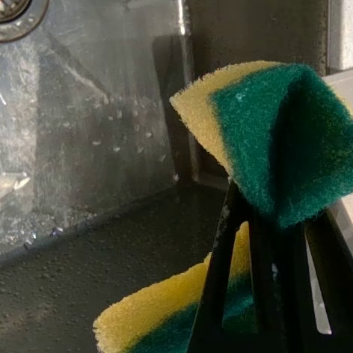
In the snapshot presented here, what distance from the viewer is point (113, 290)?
17.71 inches

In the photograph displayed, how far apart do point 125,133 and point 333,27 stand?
0.869ft

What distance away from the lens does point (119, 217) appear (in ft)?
1.94

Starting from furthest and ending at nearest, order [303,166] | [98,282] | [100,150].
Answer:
[100,150] > [98,282] > [303,166]

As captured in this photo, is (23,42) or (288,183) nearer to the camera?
(288,183)

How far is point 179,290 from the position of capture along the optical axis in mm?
127

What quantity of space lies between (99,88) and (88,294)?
0.24 m

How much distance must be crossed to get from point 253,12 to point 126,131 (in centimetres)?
20.1

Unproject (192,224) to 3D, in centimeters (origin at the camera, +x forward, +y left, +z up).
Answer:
(57.4, -2.0, -5.6)

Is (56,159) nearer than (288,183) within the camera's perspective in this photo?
No

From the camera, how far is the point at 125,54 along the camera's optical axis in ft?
1.93

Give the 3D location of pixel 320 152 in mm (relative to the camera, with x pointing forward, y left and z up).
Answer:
(104, -31, 5)

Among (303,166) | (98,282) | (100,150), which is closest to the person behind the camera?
(303,166)

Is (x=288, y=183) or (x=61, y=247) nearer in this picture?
(x=288, y=183)

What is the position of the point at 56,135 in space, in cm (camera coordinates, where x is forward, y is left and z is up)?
(54.1, 12.5, 4.2)

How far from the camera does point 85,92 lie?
0.56 m

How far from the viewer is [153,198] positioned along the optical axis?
0.63 m

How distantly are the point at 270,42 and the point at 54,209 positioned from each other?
0.30m

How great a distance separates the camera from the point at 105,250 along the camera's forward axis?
20.49 inches

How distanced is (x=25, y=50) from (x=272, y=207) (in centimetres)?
45.5

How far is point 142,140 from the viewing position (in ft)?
2.02

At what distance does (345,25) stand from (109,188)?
319 mm

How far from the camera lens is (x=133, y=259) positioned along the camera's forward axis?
502mm
